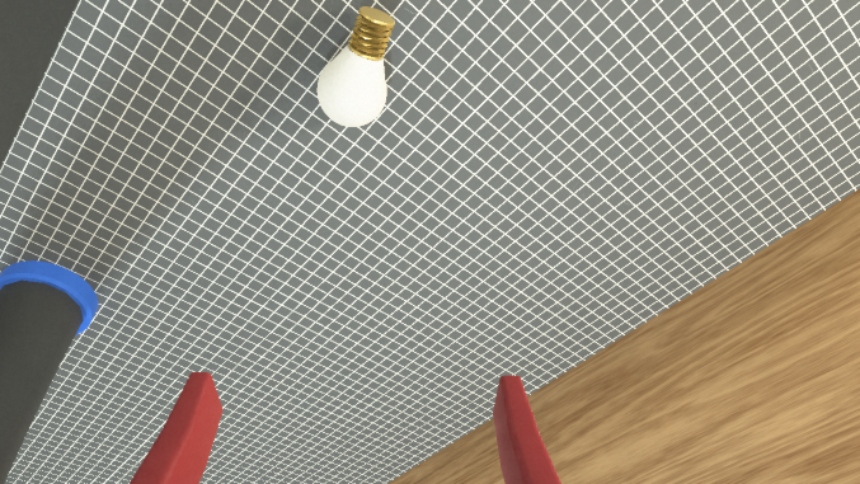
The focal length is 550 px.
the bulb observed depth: 37.1 cm.
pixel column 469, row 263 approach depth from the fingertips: 32.2 cm.
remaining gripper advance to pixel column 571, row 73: 32.5 cm.
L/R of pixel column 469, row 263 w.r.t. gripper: Right.
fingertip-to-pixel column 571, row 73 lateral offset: Right by 13.9 cm.
